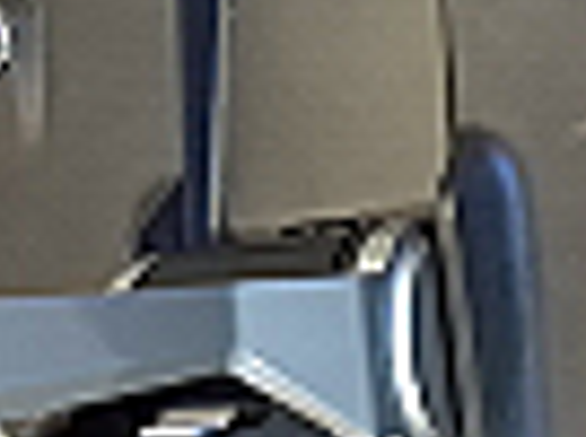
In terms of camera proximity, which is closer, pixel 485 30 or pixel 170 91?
pixel 485 30

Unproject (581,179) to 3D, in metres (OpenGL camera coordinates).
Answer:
(0.149, 0.020, -0.391)

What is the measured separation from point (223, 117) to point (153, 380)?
33.0 centimetres

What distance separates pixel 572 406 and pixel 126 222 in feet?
1.055

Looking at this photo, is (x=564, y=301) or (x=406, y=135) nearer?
(x=564, y=301)

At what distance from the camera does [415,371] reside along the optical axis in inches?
14.19

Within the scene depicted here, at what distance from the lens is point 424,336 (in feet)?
1.222

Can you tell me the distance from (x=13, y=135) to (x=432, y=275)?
0.378m

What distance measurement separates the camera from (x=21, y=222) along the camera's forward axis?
0.622 metres

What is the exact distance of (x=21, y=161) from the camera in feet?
2.057

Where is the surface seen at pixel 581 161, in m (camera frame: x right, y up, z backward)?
(0.150, 0.030, -0.392)

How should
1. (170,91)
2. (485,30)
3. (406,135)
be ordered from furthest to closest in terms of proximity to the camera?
(170,91)
(406,135)
(485,30)

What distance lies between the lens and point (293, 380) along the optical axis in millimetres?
321

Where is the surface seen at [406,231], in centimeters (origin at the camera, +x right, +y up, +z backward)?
(5.5, -0.6, -37.9)

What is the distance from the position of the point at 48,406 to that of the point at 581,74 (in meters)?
0.299

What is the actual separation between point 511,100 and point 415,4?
0.126 m

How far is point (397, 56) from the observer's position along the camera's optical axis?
1.667 feet

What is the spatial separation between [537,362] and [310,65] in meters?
0.263

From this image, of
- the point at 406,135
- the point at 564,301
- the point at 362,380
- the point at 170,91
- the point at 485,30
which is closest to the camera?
the point at 362,380

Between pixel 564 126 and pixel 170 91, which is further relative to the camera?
pixel 170 91

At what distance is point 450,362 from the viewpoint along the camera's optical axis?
15.32 inches

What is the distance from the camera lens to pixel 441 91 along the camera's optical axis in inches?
18.95

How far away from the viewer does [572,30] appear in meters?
0.403
